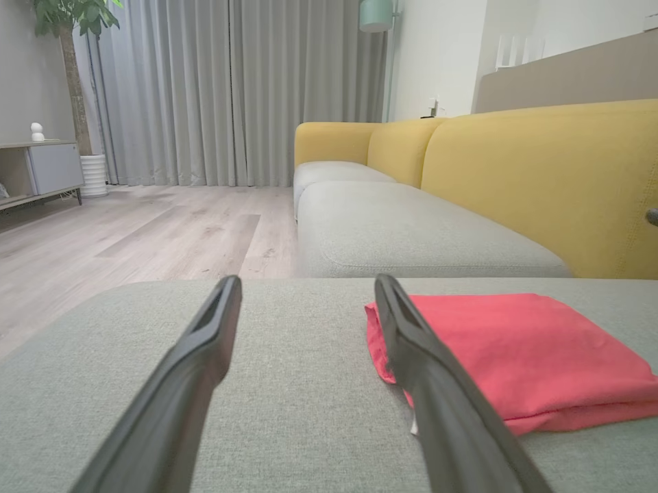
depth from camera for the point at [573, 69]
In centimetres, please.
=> 119.2
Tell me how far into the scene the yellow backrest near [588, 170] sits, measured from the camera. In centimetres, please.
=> 75.1
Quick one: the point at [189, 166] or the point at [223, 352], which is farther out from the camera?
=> point at [189, 166]
